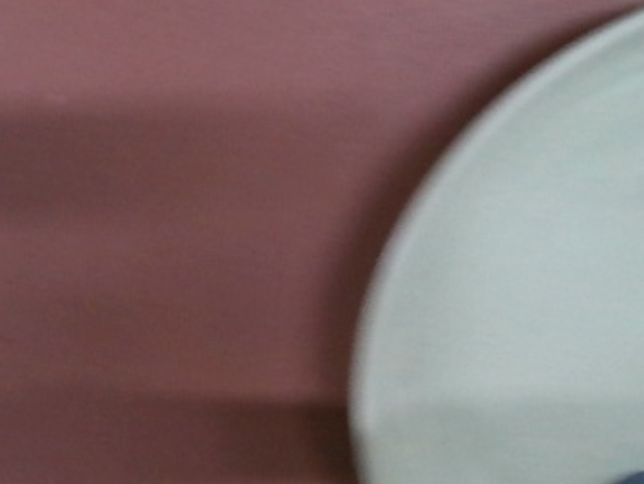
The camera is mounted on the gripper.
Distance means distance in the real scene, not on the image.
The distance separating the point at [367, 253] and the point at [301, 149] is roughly 0.034 m.
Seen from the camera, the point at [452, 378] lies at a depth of 0.215 m.
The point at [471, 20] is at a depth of 0.199 m.
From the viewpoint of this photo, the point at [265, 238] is 0.209 m away.
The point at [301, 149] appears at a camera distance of 0.204 m.
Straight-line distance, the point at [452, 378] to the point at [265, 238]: 0.066 m.
